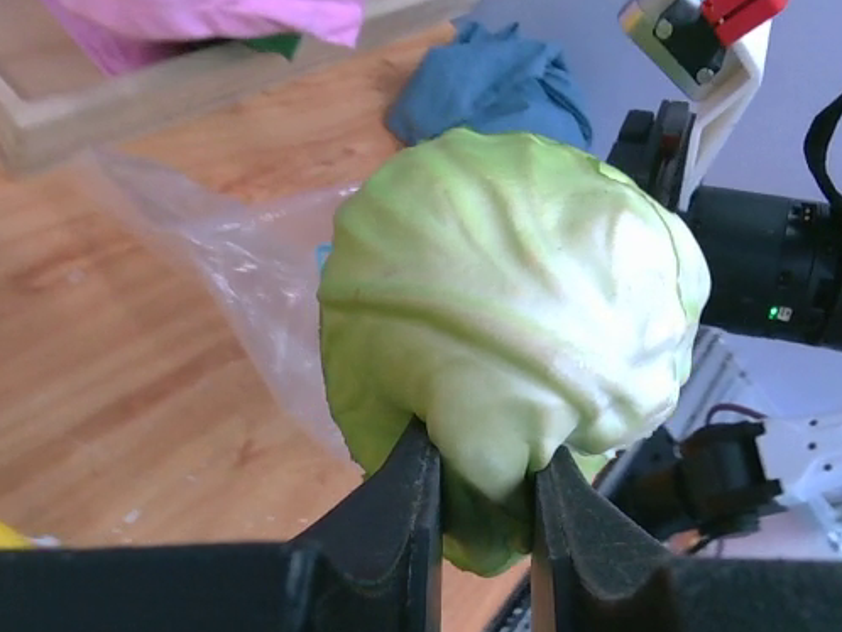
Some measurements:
the pale green round food measured width - 7.9 centimeters
